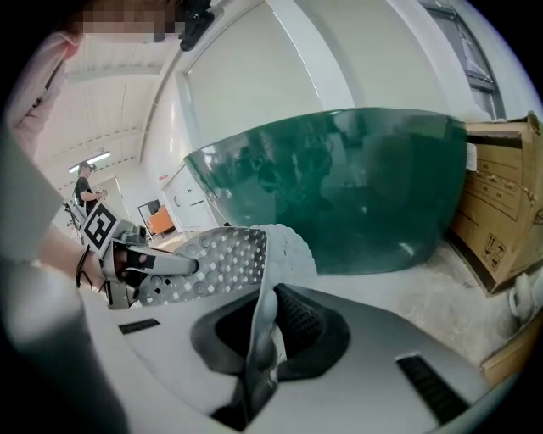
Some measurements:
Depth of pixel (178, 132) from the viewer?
about 55.3 in

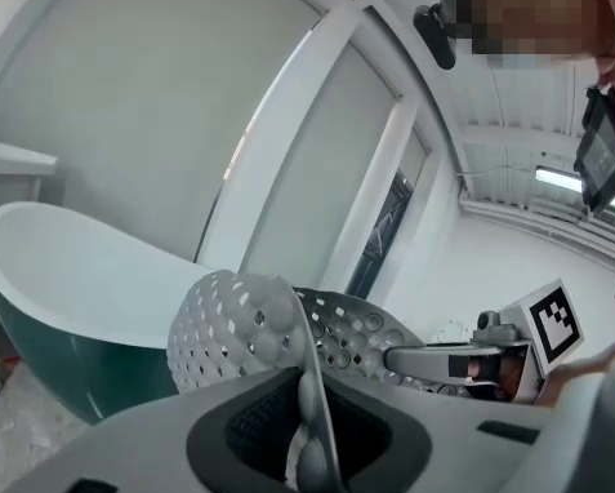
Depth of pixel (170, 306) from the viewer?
about 30.4 in

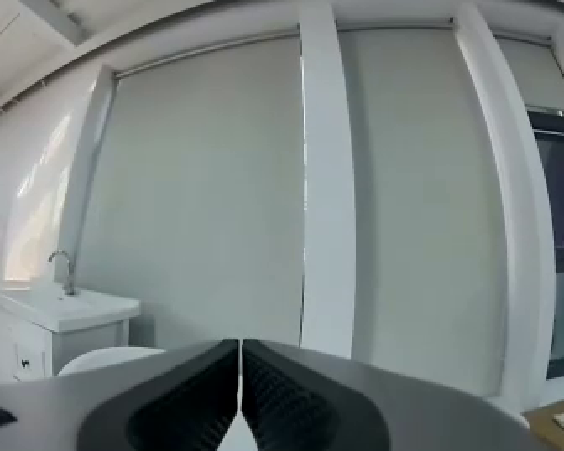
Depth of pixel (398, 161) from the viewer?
about 47.8 in

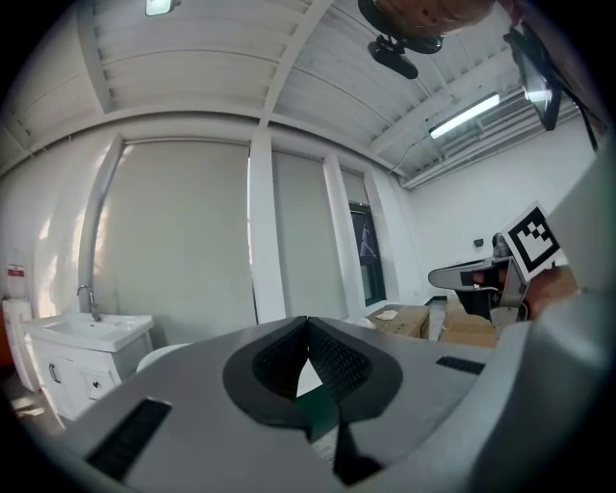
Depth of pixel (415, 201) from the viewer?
about 106.0 in

